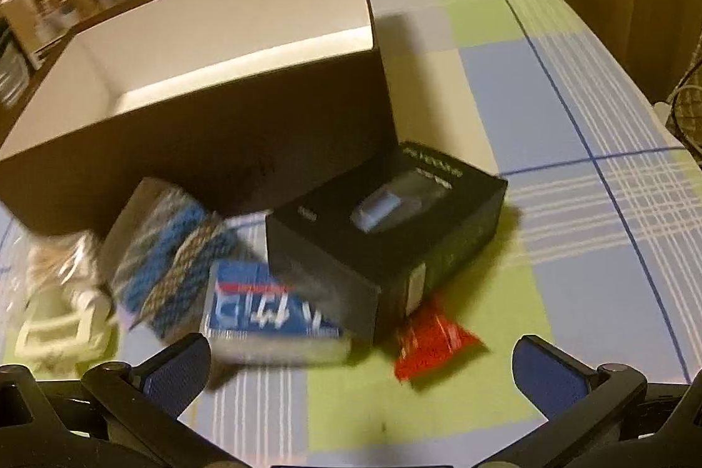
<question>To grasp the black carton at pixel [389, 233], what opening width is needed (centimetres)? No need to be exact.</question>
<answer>8</answer>
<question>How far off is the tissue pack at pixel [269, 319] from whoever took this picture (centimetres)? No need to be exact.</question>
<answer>25</answer>
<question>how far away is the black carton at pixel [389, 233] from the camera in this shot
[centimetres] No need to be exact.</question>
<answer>23</answer>
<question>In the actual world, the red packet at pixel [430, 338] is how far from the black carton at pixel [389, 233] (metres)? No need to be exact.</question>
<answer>0.06</answer>
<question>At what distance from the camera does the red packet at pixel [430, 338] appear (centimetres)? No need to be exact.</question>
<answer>24</answer>
